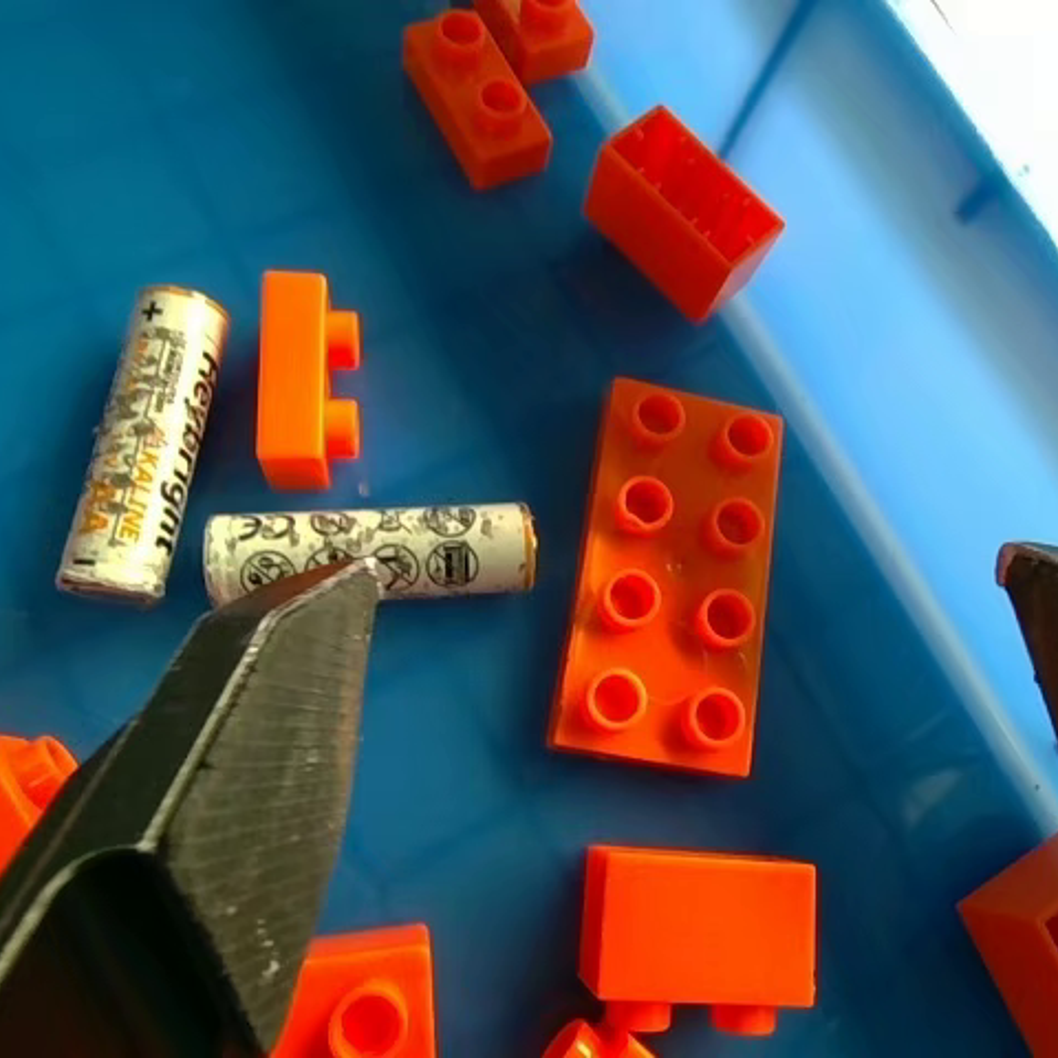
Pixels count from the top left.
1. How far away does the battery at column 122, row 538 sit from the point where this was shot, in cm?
12.0 cm
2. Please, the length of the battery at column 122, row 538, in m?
0.048 m
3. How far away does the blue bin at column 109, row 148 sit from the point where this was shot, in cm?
15.0 cm
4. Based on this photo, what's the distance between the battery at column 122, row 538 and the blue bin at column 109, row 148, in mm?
76 mm
